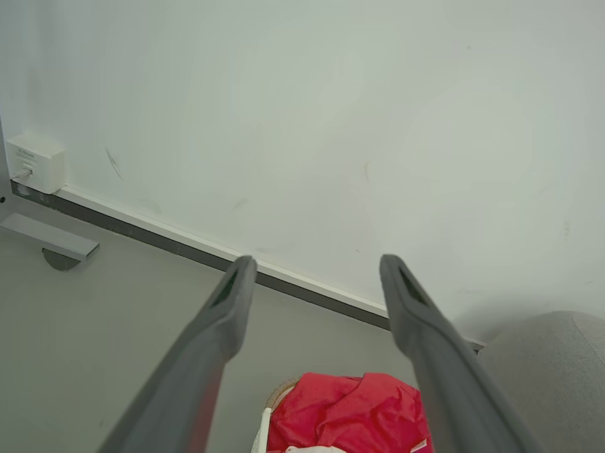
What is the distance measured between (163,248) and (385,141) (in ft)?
1.824

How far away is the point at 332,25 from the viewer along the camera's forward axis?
18.83 inches

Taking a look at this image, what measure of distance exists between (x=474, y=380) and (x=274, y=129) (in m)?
0.560

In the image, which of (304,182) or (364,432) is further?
(304,182)

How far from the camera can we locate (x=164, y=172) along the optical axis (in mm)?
643

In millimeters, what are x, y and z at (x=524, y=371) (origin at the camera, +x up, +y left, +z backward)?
(-277, -423, -552)

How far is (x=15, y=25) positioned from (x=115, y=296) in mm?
508

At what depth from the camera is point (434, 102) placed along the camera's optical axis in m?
0.518

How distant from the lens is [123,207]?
2.292 feet

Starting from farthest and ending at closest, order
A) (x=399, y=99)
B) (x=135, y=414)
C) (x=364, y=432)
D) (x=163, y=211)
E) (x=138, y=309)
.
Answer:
(x=163, y=211) → (x=138, y=309) → (x=399, y=99) → (x=364, y=432) → (x=135, y=414)

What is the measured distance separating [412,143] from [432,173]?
0.073 metres

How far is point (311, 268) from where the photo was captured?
2.426ft

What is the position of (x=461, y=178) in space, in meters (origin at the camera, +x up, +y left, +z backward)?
(0.091, -0.304, -0.581)

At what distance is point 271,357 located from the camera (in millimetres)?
628

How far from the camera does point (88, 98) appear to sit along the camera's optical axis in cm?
57.8

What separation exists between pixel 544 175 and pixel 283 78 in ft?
1.673

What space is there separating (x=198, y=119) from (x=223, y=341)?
57.4 cm

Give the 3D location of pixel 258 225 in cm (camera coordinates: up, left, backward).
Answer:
(0.2, 9.7, -68.9)

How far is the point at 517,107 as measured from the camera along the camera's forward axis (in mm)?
505

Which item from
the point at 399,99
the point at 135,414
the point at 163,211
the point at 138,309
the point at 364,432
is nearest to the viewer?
the point at 135,414

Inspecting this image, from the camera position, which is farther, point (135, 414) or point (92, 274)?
point (92, 274)

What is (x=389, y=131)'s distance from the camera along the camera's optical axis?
552 millimetres

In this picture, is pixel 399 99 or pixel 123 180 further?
pixel 123 180
